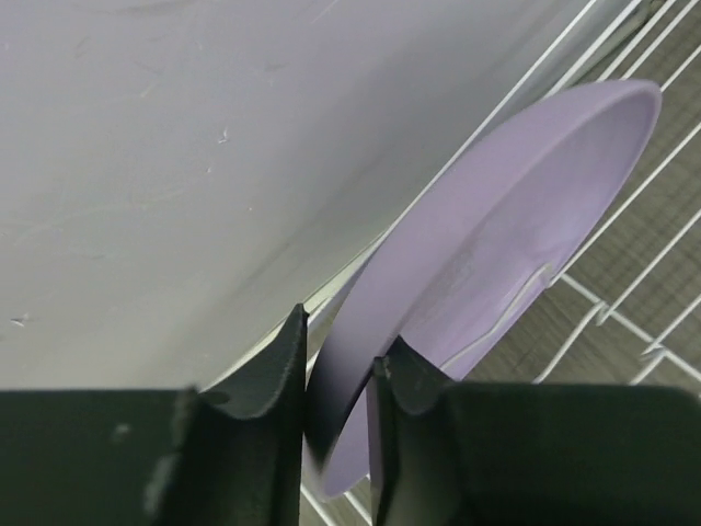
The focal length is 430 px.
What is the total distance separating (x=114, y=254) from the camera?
0.602 feet

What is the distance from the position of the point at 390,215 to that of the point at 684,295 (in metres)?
0.183

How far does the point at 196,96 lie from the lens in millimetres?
150

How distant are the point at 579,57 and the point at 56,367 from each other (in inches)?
14.17

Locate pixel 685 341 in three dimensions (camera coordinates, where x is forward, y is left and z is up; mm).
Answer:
(238, -187, -42)

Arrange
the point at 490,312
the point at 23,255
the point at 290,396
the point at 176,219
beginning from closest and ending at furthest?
1. the point at 290,396
2. the point at 23,255
3. the point at 176,219
4. the point at 490,312

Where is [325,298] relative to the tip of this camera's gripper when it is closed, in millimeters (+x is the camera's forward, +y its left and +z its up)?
(169, 16, -6)

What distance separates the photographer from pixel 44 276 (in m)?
0.169

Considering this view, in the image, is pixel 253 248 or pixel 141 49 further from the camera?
pixel 253 248

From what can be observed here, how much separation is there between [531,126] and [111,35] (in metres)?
0.116

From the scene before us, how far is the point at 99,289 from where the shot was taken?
0.194 m

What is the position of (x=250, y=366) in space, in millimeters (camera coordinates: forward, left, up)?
(93, 22, -22)

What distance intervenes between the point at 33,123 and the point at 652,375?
0.306 metres

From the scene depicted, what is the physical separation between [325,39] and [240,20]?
3.7 cm

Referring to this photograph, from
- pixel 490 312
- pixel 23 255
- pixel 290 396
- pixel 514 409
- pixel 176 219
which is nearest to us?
pixel 514 409

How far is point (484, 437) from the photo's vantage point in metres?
0.038

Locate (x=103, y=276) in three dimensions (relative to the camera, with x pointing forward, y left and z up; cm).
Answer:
(18.9, 11.0, -0.5)

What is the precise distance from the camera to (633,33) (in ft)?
0.898

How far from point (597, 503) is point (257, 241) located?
0.226m

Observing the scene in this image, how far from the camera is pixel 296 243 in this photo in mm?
268

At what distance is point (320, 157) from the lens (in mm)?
217

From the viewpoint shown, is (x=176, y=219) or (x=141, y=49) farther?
(x=176, y=219)

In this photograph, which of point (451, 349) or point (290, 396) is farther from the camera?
point (451, 349)

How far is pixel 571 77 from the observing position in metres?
0.282

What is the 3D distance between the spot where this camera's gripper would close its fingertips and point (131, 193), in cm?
9.5

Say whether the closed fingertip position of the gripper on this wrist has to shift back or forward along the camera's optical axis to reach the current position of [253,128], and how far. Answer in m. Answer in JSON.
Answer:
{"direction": "forward", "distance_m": 0.028}

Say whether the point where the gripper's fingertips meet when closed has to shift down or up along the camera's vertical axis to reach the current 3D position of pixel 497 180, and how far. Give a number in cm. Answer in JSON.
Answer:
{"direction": "up", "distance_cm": 3.8}
